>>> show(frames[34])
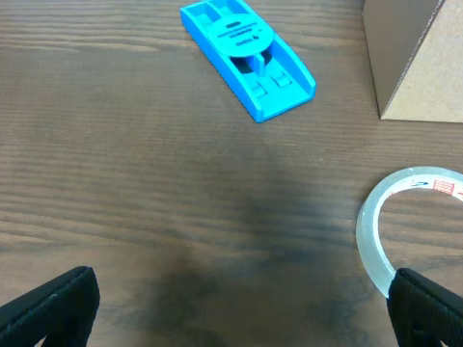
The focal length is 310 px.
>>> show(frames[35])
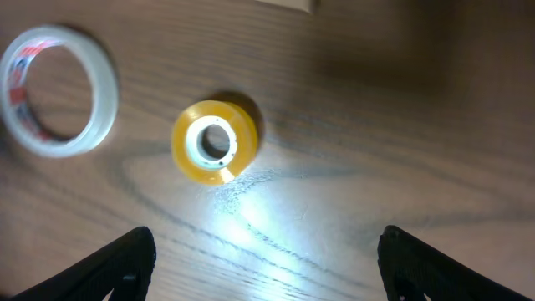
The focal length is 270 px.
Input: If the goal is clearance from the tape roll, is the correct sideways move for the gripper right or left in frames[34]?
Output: Left
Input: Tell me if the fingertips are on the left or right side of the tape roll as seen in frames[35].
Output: Right
